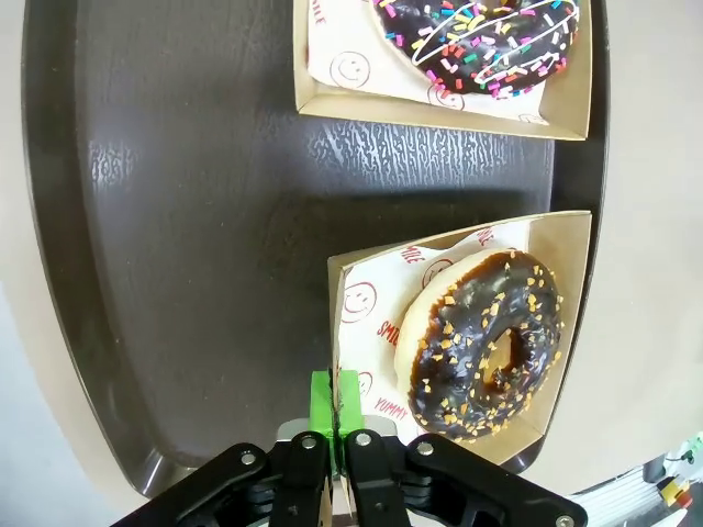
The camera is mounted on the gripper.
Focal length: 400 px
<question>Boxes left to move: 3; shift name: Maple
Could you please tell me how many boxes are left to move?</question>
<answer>3 boxes</answer>
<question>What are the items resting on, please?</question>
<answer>A large dark tray</answer>
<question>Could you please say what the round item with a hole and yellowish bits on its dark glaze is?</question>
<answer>A chocolate-glazed donut</answer>
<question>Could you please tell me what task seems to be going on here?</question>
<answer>Handling boxed donuts</answer>
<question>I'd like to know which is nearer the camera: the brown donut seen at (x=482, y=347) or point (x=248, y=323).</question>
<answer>the brown donut seen at (x=482, y=347)</answer>
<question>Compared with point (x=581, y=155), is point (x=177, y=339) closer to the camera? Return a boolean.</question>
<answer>false</answer>
